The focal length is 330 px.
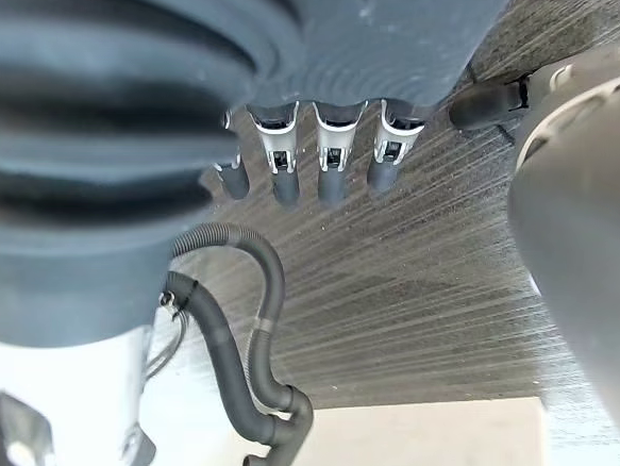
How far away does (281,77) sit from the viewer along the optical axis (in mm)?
82

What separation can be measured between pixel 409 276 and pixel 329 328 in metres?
0.320

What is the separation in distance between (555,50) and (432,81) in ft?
1.881

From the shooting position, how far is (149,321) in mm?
70

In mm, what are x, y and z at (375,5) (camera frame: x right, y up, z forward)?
(13, 44, 68)

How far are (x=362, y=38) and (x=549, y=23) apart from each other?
598 millimetres

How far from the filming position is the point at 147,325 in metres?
0.070

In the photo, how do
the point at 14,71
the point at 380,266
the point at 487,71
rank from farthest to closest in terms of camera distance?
1. the point at 380,266
2. the point at 487,71
3. the point at 14,71

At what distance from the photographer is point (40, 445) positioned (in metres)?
0.074

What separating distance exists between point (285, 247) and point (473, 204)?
0.476 metres

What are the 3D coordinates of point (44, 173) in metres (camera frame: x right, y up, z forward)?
(-0.039, 0.009, 0.049)

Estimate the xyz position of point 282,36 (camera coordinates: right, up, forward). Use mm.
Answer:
(-6, 39, 69)

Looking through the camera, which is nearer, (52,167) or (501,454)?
(52,167)

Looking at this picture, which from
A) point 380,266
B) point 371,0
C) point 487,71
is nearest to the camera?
point 371,0

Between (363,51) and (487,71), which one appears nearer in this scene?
(363,51)

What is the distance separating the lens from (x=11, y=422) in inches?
2.71

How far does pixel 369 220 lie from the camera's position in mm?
778

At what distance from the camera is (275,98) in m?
0.094

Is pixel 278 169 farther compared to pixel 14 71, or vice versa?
pixel 278 169

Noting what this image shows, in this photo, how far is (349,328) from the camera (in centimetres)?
95.1

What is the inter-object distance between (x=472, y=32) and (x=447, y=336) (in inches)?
33.62

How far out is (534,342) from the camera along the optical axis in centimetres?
73.4
